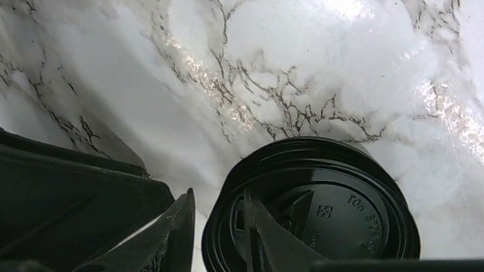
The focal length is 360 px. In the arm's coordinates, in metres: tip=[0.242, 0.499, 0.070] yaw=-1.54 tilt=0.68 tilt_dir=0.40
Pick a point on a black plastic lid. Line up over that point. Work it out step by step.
Black plastic lid: pixel (324, 188)
Spot straight below the gripper: (228, 189)
Error right in the image ≈ 0.042 m
Error up in the image ≈ 0.001 m
Image right, in the arm's axes = (cos(yaw), sin(yaw)) = (cos(-1.54), sin(-1.54)) = (0.031, -1.000)
Image up, in the arm's axes = (-sin(yaw), cos(yaw)) = (1.000, 0.031)
Move = error right × image right + error up × image up = 0.042 × (0.031, -1.000) + 0.001 × (1.000, 0.031) = (0.002, -0.042) m
Goal = tip + move = (0.242, 0.499) + (0.002, -0.042) = (0.244, 0.457) m
Distance to move = √(0.002² + (-0.042)²) = 0.042 m
Lined up before moving (within 0.02 m)? 0.042 ≥ 0.02, so no
